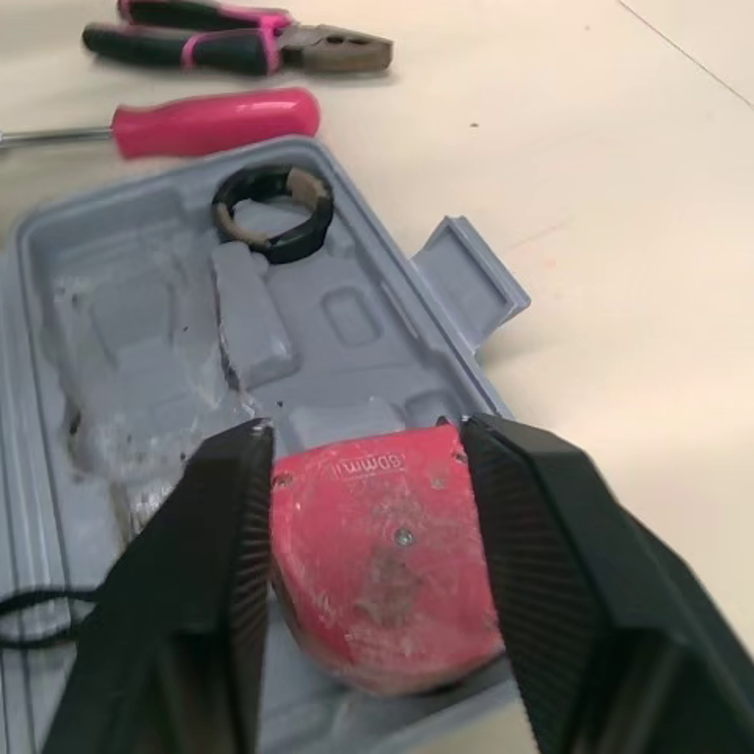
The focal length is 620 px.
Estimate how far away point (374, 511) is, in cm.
14.6
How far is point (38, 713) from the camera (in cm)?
13.6
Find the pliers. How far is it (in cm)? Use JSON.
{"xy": [242, 40], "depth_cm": 29.8}
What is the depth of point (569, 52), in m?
0.302
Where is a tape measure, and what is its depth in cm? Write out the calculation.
Pixel: (385, 534)
Opposite edges: (355, 440), (406, 694)
Apparent size = √((406 − 355)² + (694 − 440)²) = 259 px
Actual size ≈ 6.0 cm
Depth = focal length × actual size / apparent size = 620 × 6.0 / 259 = 14.4 cm
